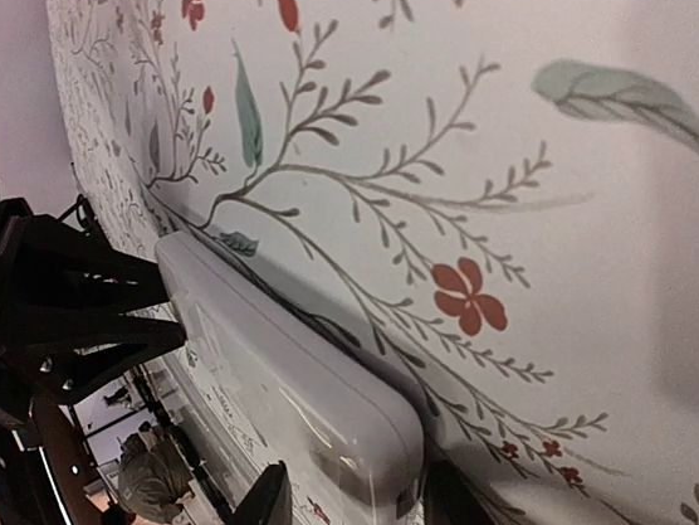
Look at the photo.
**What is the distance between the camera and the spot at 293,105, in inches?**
3.3 inches

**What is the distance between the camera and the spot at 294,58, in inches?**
3.0 inches

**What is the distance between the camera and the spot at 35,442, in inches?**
32.7 inches

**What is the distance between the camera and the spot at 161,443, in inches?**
103.4 inches

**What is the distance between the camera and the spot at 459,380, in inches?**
3.0 inches

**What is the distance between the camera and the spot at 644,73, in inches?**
1.4 inches

